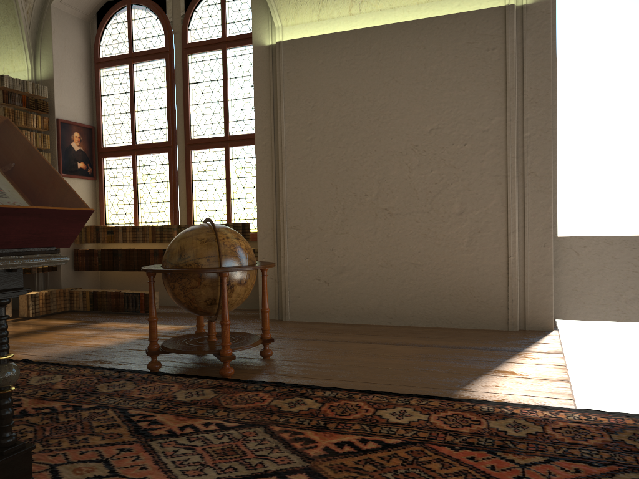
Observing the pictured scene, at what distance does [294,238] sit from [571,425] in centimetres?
496

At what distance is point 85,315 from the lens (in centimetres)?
892

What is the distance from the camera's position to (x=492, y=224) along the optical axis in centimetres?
690

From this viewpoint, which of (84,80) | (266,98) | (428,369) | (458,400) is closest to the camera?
(458,400)

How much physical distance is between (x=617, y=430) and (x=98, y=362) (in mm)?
4657

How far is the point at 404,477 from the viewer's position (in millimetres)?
2818

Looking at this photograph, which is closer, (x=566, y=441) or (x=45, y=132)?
(x=566, y=441)

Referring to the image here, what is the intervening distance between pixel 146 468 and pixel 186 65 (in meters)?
7.94

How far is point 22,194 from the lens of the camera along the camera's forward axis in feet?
8.61

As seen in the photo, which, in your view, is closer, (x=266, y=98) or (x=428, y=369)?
(x=428, y=369)

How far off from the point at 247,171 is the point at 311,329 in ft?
10.6

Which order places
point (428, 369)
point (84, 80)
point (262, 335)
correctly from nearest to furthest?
point (428, 369), point (262, 335), point (84, 80)

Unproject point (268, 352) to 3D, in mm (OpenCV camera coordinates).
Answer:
(-521, 1034, 5600)

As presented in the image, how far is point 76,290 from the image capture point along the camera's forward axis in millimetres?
9307

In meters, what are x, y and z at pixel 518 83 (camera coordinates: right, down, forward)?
(2.45, -2.06, 6.81)

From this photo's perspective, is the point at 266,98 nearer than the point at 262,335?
No

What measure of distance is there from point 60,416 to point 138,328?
378 centimetres

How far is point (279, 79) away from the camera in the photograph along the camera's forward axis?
7.86 meters

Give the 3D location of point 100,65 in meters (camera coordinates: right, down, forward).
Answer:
(-4.01, -3.40, 10.15)

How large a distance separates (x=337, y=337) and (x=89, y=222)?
5907 mm

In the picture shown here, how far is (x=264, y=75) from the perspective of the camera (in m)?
8.05

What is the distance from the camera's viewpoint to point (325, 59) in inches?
299

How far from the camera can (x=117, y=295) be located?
898 centimetres
